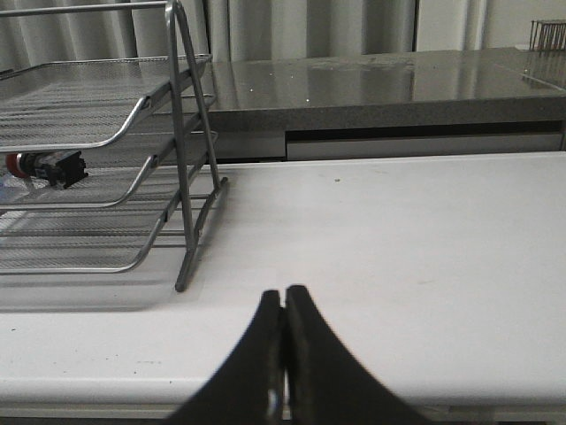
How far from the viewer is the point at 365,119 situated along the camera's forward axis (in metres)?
0.713

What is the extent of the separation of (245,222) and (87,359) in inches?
9.93

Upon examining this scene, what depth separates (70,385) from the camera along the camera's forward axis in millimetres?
346

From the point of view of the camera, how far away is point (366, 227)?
536 mm

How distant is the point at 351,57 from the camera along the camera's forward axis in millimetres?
1206

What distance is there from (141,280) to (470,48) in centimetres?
142.9

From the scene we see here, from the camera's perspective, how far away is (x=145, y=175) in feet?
1.315

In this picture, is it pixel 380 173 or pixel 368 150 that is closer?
pixel 380 173

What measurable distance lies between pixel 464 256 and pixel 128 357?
34.7 centimetres

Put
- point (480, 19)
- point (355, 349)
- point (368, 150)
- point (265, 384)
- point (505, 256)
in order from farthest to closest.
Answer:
point (480, 19)
point (368, 150)
point (505, 256)
point (355, 349)
point (265, 384)

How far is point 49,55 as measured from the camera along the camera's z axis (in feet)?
4.898

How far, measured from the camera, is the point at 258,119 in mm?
724

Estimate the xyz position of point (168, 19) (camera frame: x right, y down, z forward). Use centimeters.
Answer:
(-11.4, -18.7, 44.8)

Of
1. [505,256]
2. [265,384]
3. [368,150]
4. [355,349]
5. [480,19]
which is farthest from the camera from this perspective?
[480,19]

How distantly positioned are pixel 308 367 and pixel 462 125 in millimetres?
732

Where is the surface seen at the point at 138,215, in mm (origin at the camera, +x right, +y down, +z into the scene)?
(-187, 18, 575)

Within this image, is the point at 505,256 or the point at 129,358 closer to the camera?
the point at 129,358

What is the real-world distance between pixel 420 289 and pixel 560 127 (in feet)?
1.571

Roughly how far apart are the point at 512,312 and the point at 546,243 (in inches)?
5.62

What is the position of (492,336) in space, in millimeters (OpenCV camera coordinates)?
(175, 110, 363)

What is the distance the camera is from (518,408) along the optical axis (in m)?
0.324

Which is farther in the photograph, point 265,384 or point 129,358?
point 129,358

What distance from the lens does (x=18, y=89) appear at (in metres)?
0.612
